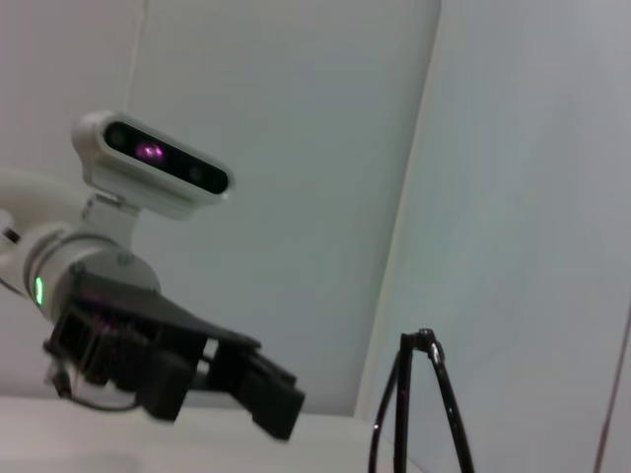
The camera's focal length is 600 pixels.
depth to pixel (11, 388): 699 millimetres
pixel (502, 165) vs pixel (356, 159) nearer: Pixel (502, 165)
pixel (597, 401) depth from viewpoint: 501 millimetres
